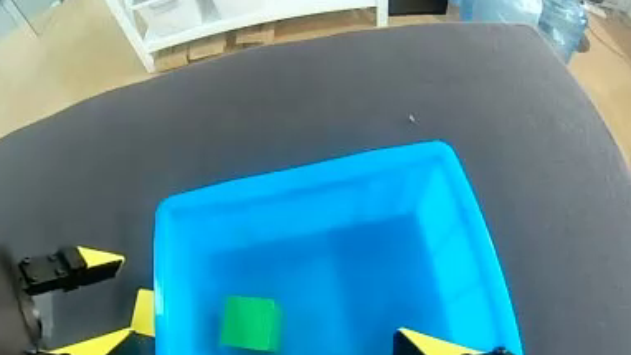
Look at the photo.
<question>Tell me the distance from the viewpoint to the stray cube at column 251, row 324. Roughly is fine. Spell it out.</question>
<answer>Seven inches</answer>
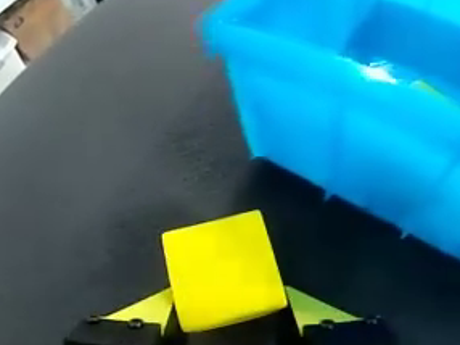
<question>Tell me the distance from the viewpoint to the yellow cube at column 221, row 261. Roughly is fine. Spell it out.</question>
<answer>Four inches</answer>
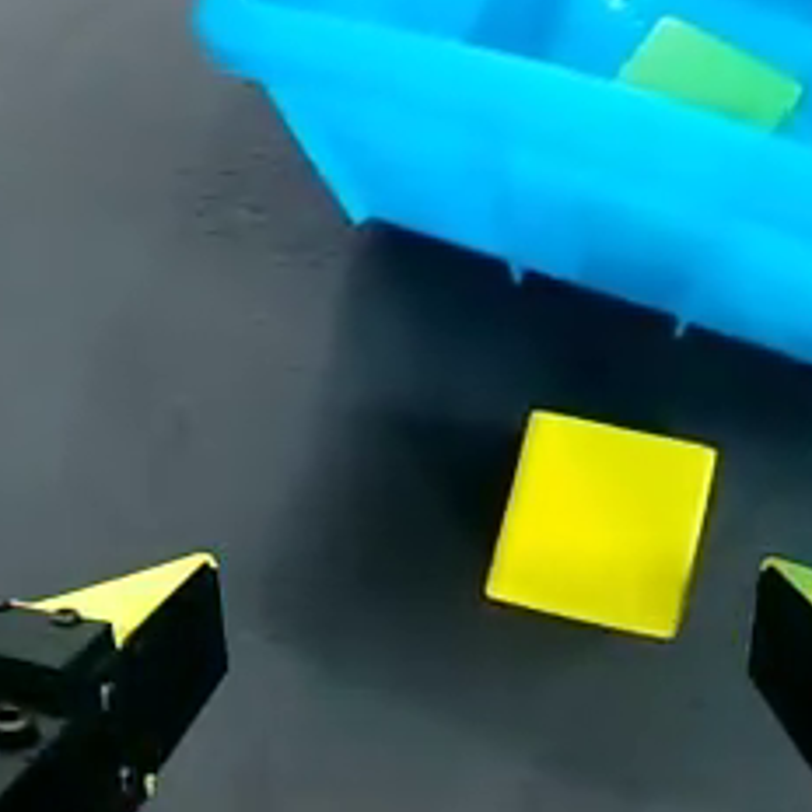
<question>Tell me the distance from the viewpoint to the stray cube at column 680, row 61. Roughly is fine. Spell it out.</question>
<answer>Five inches</answer>
